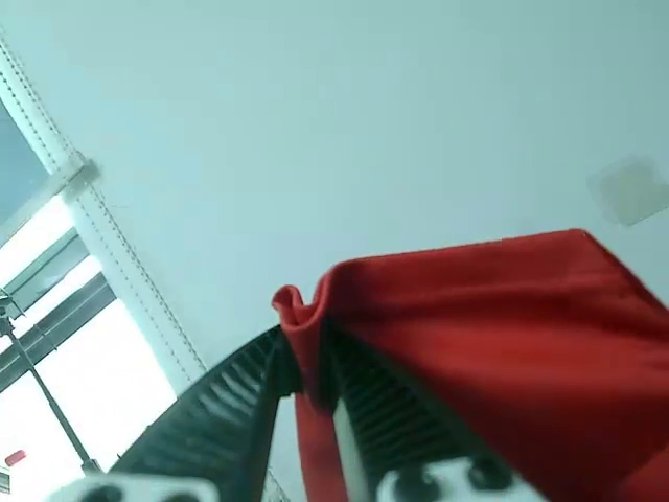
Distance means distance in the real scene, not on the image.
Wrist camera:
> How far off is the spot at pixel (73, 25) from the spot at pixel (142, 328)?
37.4 cm.
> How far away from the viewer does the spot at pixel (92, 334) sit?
112.1 cm.
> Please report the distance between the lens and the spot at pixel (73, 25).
56.6 cm.
